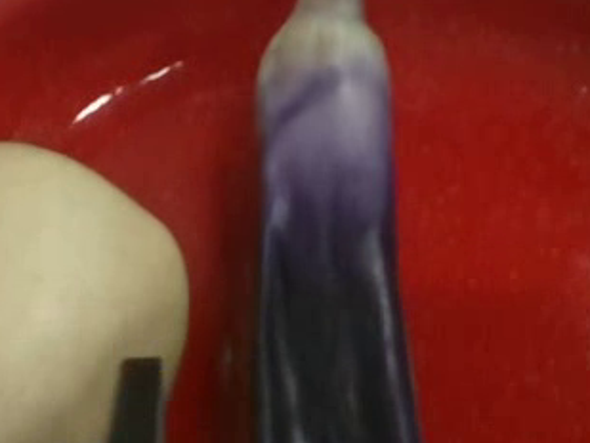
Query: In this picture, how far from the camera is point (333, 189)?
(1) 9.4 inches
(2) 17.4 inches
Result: (1) 9.4 inches
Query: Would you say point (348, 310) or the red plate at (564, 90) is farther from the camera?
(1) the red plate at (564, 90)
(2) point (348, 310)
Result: (1) the red plate at (564, 90)
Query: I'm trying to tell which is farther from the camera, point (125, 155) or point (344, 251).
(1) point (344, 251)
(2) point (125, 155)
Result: (2) point (125, 155)
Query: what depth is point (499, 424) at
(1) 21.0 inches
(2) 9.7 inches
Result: (2) 9.7 inches
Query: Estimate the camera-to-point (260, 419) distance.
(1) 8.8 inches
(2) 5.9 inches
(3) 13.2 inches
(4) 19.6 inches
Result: (1) 8.8 inches
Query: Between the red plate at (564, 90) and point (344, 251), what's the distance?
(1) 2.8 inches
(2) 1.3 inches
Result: (1) 2.8 inches
